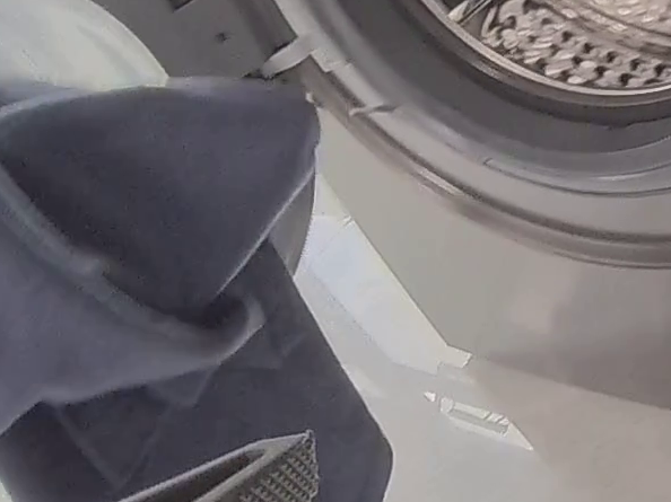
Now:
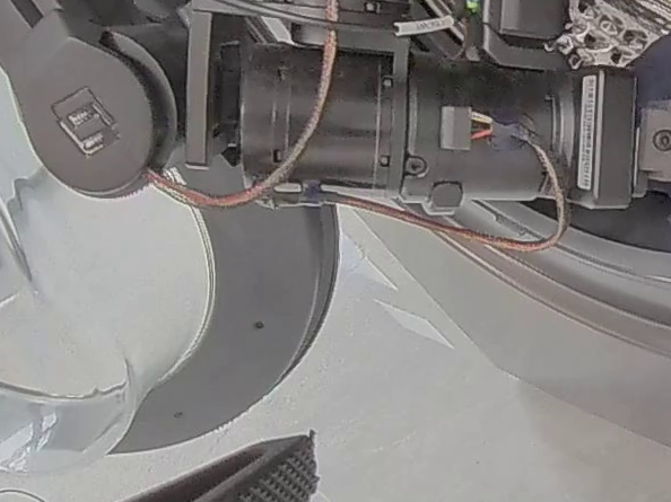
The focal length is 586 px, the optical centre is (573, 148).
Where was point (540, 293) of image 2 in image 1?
[499, 224]
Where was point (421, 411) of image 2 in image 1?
[372, 397]
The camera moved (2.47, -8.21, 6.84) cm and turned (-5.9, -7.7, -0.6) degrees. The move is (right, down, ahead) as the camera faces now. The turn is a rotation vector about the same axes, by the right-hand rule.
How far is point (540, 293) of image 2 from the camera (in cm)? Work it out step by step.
Same point in image 1: (499, 224)
Lens distortion: small
Without the rotation = (499, 224) rotated by (5.9, 7.7, 0.6) degrees = (578, 162)
Parallax in y = 162 - 293 = -131 px
Pixels from centre = 162 - 148 = 14 px
Depth = (focal length * move down - pixels from centre * move ahead) / parallax = (586 * (-8.21) - 14 * 6.84) / (-131) = (-4811.06 - 95.76) / (-131) = -4906.82 / (-131) = 37.5 cm
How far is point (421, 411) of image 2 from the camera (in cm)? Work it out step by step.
Same point in image 1: (372, 397)
Lens distortion: too large to triangulate
Estimated depth ≈ 65.4 cm
